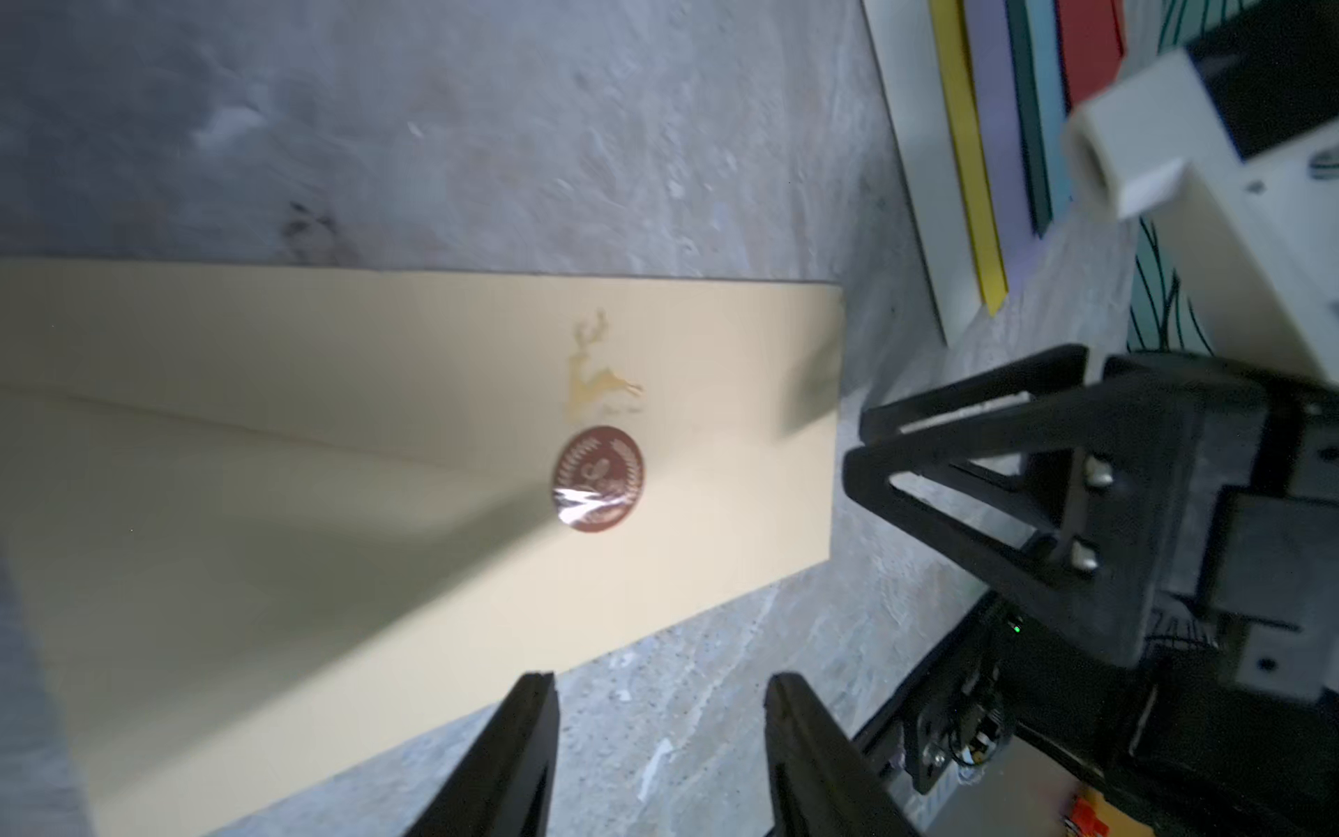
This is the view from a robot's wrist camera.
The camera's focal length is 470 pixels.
Suppose a bug flipped the camera feed horizontally. Would the maroon seal at column 597, row 479 then show up to the right or left of the envelope at column 362, row 434?
Answer:
Left
To switch this shot from landscape to portrait, suppose you rotate it a quarter turn to the left, counterclockwise. Would the envelope at column 362, row 434 then sit above or below the maroon seal at column 597, row 479?
Answer:
Below
